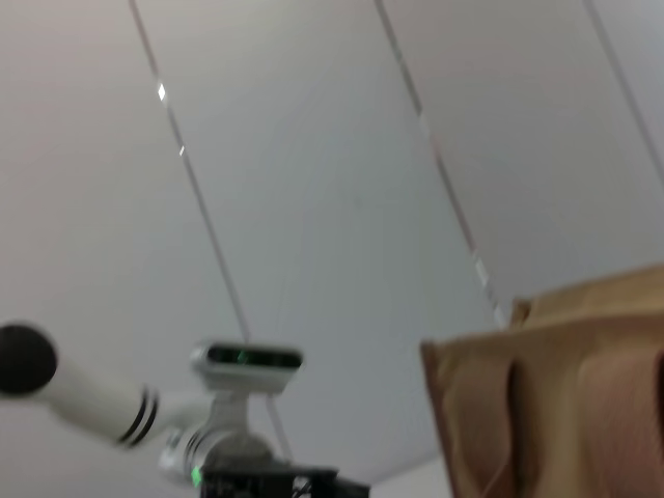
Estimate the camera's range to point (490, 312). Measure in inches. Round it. Point (490, 312) sits about 39 in away.
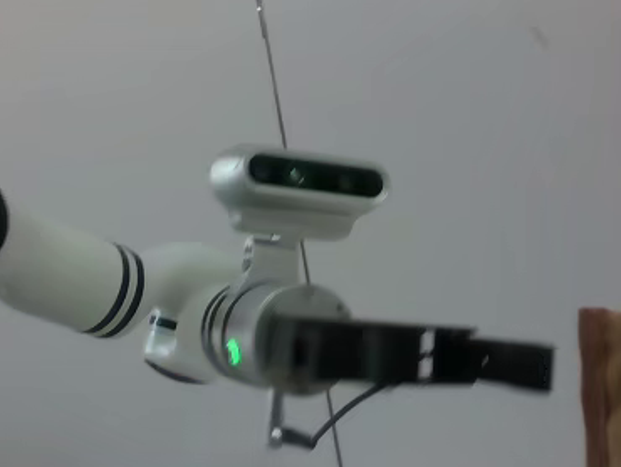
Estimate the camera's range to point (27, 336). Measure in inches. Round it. Point (27, 336) sits about 33 in away.
